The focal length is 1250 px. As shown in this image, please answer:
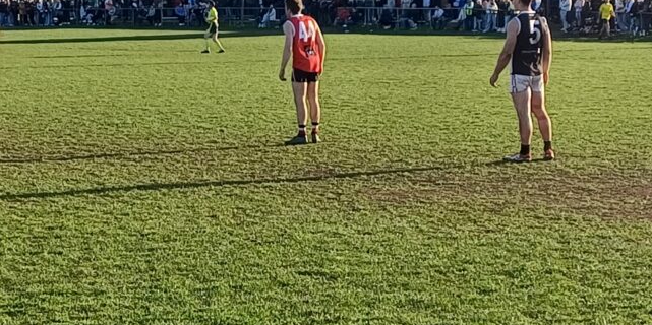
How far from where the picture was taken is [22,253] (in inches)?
333

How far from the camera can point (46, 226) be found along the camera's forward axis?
948 cm

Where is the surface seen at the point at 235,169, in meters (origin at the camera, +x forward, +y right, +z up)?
(12.46, -0.90, -0.07)

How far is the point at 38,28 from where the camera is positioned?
189ft

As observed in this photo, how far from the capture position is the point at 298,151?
44.9 ft

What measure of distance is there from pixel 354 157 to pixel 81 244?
16.2 feet

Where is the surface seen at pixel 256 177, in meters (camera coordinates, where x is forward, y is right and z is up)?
(11.94, -0.66, -0.14)

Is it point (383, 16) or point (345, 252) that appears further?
point (383, 16)

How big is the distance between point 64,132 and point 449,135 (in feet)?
15.6

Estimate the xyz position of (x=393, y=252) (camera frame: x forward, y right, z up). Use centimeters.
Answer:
(852, 46, -61)

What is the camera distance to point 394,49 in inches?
1385

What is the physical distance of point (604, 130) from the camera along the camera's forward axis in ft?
50.3

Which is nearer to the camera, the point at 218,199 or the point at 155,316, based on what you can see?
the point at 155,316

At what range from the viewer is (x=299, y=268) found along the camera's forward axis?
26.1 feet

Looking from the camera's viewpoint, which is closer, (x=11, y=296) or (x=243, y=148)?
(x=11, y=296)

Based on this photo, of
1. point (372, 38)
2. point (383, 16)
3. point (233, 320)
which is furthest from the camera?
point (383, 16)

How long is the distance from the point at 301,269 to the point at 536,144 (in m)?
6.62

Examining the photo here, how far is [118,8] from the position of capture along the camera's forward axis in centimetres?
6127

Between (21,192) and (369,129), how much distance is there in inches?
223

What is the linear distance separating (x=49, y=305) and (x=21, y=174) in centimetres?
541

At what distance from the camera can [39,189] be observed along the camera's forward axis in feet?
37.1

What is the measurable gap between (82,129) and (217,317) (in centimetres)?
948

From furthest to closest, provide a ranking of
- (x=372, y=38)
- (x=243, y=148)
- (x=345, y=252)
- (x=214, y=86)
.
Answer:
(x=372, y=38) > (x=214, y=86) > (x=243, y=148) > (x=345, y=252)
